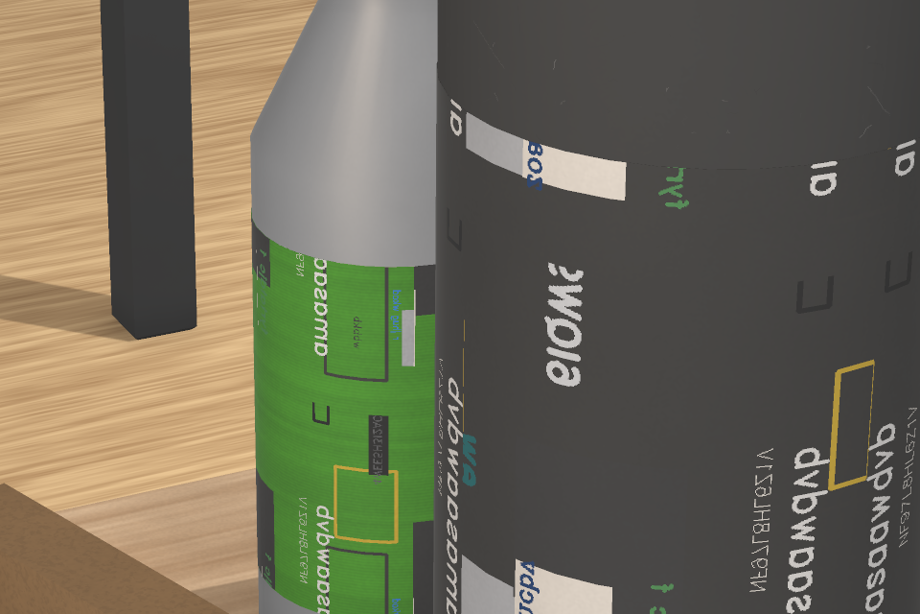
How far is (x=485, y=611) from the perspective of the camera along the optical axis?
565mm

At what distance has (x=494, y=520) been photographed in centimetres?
55.6

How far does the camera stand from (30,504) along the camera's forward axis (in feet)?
1.594

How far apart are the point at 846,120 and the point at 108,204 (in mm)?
2406

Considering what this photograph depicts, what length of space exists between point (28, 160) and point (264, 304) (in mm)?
2656

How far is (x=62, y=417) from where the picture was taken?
2761 mm

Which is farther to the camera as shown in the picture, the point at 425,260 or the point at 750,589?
the point at 425,260

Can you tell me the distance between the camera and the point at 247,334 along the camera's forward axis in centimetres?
291.3

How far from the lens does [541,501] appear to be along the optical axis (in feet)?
1.794

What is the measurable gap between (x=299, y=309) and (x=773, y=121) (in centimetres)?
15.7

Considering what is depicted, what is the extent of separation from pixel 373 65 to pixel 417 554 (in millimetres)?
100

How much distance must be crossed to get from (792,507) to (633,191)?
0.202ft

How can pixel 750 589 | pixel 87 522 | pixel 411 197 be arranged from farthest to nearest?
1. pixel 87 522
2. pixel 411 197
3. pixel 750 589

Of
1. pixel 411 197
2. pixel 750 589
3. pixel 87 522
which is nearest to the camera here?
pixel 750 589

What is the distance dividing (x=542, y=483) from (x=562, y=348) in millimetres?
25

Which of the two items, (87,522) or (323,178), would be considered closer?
(323,178)

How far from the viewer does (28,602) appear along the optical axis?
472mm

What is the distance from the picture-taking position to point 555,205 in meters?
0.524

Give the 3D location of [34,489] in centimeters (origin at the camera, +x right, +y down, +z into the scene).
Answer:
(-33.7, 14.5, 264.4)

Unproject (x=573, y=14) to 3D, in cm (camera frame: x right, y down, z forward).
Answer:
(1.7, -4.5, 51.0)

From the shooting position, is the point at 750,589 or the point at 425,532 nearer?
the point at 750,589

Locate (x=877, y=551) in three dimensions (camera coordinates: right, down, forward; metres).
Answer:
(0.069, 0.041, 0.554)

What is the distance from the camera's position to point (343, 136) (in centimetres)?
62.8
